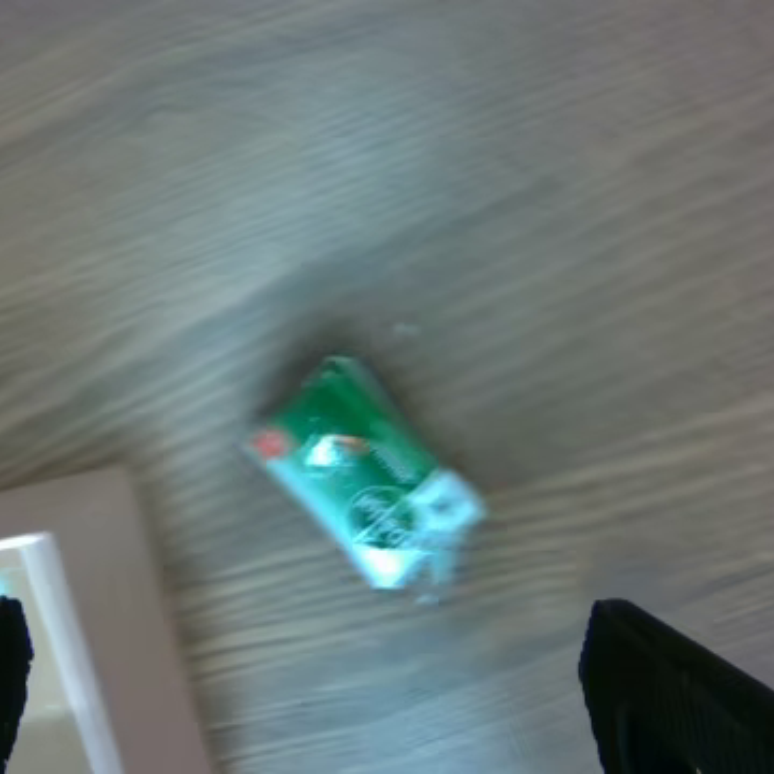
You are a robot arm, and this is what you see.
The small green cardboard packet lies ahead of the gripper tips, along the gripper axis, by 6.9 inches.
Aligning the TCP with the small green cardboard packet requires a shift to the right.
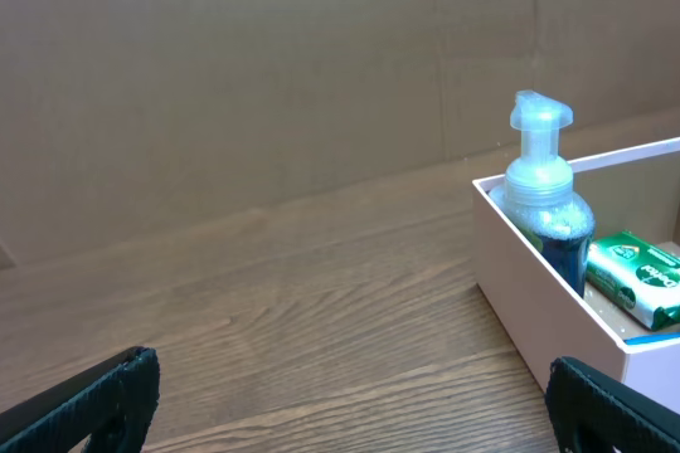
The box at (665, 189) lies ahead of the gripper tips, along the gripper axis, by 9.8 inches.
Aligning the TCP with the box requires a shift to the right.
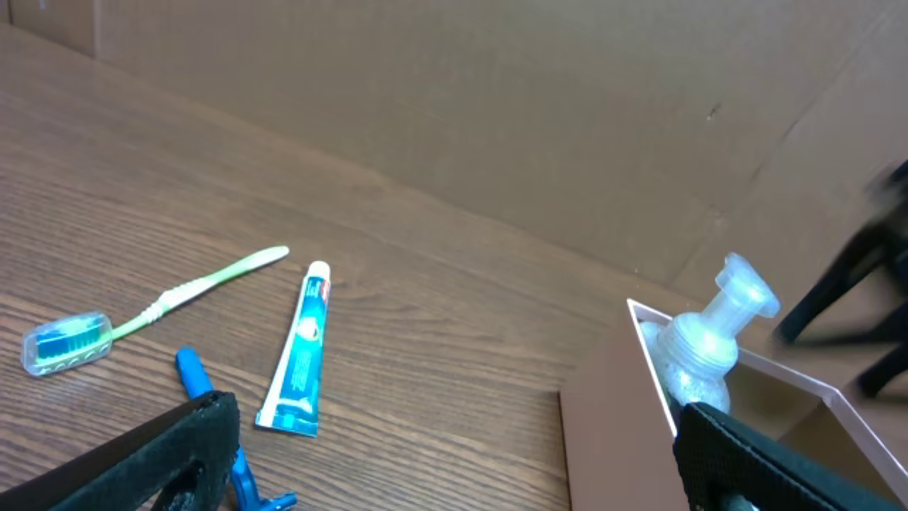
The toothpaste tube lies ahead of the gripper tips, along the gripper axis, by 4.8 inches.
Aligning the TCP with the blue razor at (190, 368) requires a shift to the left.
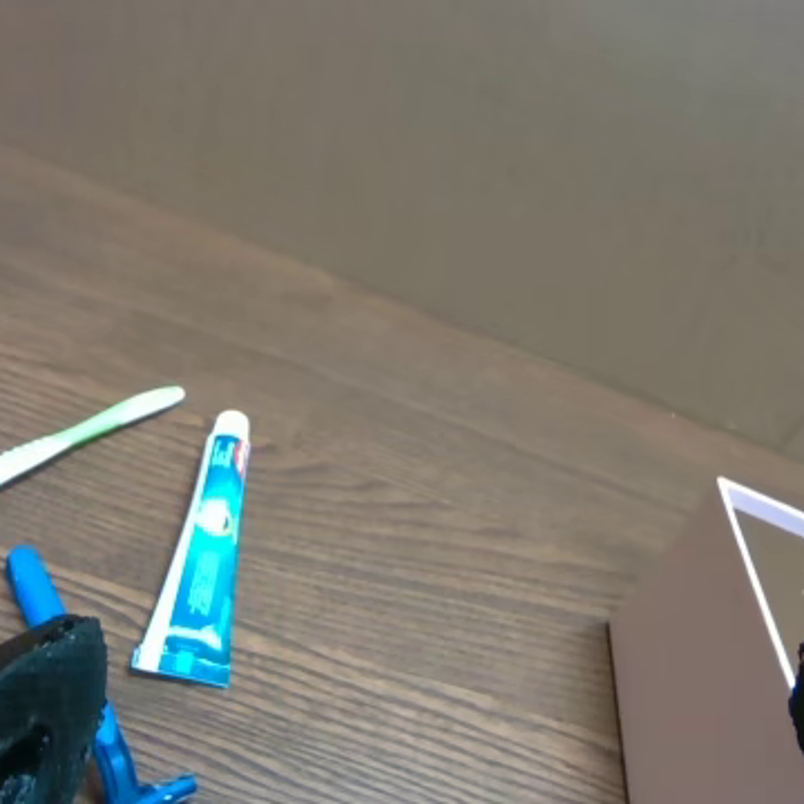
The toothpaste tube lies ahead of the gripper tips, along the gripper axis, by 4.8 inches.
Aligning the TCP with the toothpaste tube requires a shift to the left.
